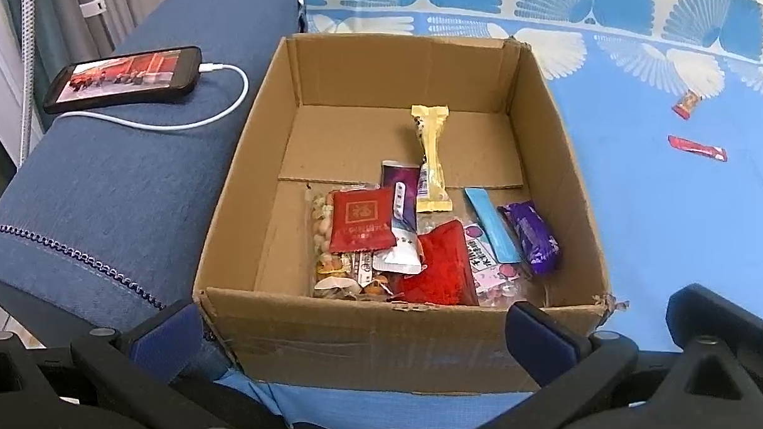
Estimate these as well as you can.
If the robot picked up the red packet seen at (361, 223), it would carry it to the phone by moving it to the left in the frame.
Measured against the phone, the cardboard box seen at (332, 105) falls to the right in the image.
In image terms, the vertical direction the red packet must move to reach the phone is up.
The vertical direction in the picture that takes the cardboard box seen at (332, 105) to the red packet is down.
